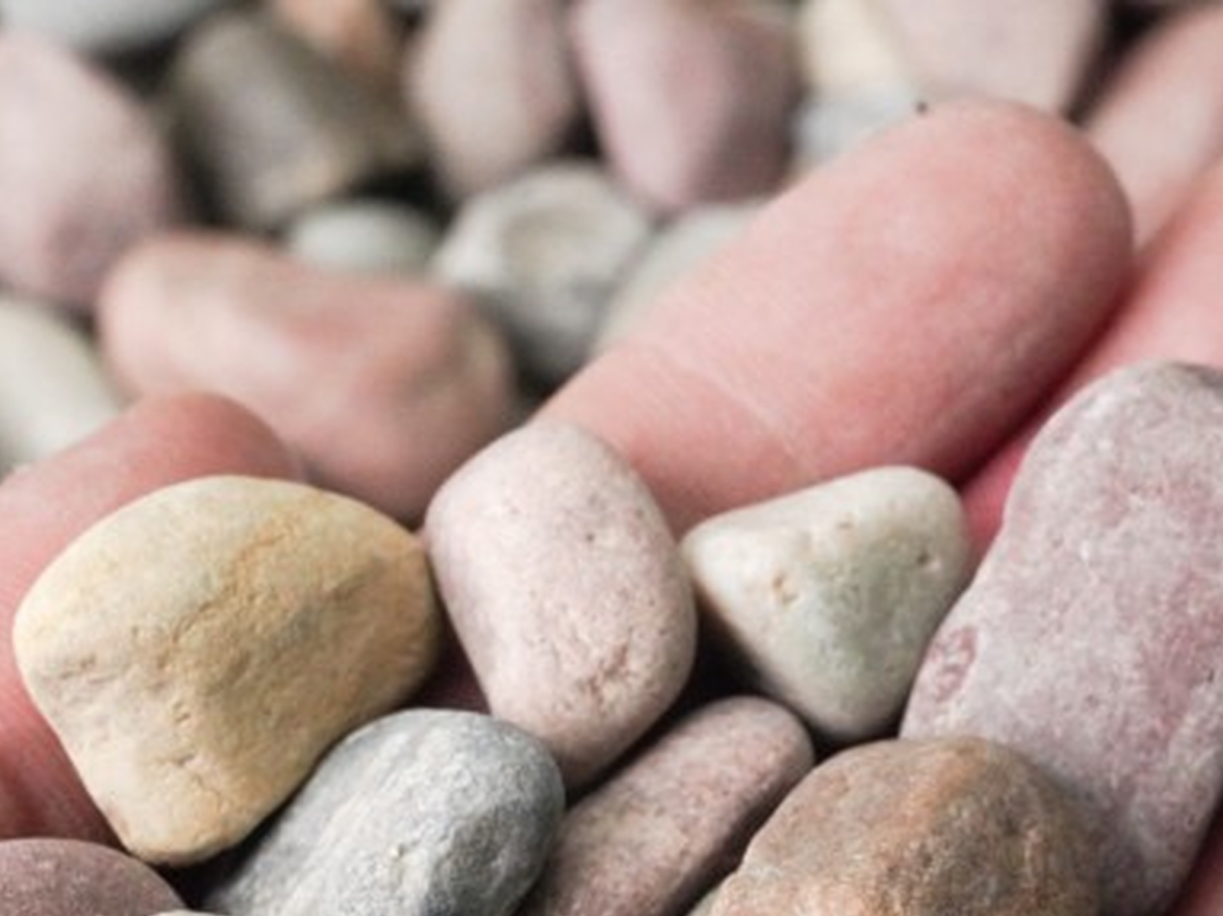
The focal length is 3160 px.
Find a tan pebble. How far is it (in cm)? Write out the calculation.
Pixel: (221, 652)
Endpoints: (65, 745), (413, 537)
Size in pixels = sqrt((413 - 65)^2 + (745 - 537)^2) = 405 px
Physical size: about 2.2 cm
Distance from the camera = focal length * physical size / size in pixels = 3160 * 2.2 / 405 = 17.2 cm
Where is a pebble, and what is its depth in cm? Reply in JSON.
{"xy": [1147, 604], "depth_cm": 17.6}
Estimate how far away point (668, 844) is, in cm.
17.2
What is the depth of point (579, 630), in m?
0.174
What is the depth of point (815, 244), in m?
0.204
